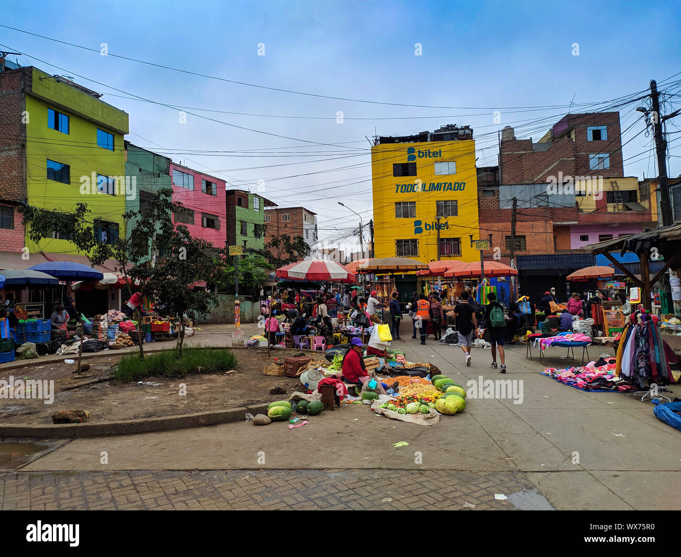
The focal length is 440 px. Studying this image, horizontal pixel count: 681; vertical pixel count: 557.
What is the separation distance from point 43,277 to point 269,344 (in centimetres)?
821

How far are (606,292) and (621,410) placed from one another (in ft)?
61.3

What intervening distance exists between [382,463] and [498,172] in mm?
48032

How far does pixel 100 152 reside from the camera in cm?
2845

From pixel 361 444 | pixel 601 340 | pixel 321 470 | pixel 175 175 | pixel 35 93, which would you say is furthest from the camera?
pixel 175 175

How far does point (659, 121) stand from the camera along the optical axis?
15.3 metres

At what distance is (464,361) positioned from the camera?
12.3 metres

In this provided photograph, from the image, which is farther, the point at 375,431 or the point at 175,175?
the point at 175,175

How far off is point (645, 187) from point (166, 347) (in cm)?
4617

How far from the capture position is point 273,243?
111ft

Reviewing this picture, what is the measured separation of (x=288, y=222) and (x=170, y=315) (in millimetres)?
53387

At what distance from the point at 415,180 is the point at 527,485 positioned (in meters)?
43.9

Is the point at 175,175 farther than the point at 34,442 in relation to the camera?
Yes

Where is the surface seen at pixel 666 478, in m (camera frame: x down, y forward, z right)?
(2.05, 4.49, 3.33)

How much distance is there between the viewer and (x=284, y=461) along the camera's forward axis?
205 inches

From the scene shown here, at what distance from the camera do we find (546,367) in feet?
37.0

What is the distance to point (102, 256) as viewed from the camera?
397 inches

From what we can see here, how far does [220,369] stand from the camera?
1081 cm

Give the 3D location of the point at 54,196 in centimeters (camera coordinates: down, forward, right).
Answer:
(-461, 2456, -1597)

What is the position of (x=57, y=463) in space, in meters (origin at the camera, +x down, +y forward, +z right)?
(2.26, 5.37, -3.45)

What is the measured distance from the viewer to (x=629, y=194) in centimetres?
4347
